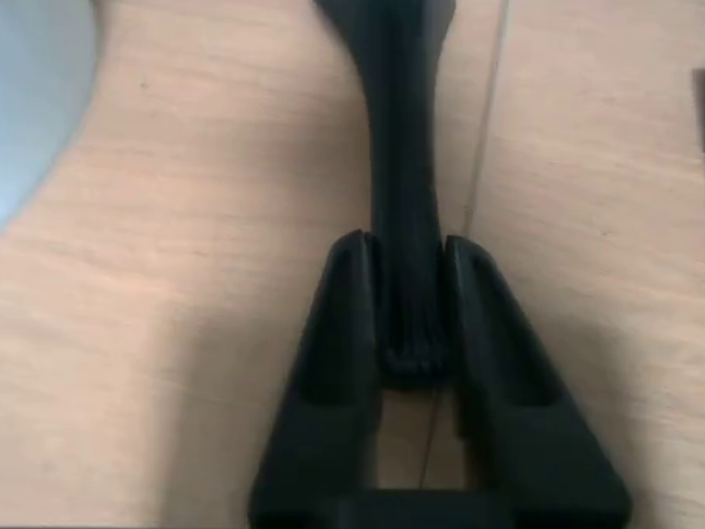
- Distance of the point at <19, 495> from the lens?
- 13.3 cm
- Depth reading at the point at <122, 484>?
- 13.3 cm
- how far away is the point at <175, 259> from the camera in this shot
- 15.1 cm
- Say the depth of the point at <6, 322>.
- 14.9 cm
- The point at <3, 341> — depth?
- 14.8 cm
